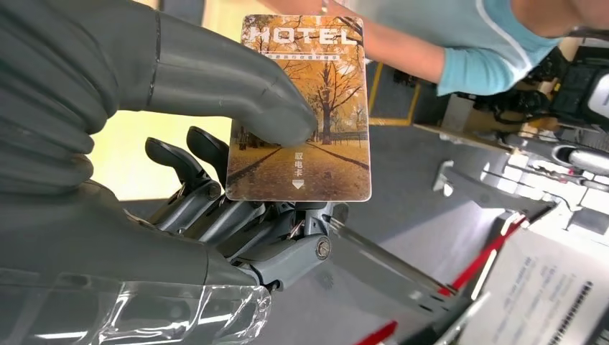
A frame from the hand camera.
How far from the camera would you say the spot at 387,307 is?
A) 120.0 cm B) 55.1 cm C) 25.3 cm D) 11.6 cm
A)
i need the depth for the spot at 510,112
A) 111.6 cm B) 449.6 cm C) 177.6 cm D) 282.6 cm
C)
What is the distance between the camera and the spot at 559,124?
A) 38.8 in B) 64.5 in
B)
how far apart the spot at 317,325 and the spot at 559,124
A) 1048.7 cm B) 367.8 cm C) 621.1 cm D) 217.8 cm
D)
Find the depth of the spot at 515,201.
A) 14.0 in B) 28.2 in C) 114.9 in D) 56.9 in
C)
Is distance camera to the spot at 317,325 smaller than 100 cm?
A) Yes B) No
B)
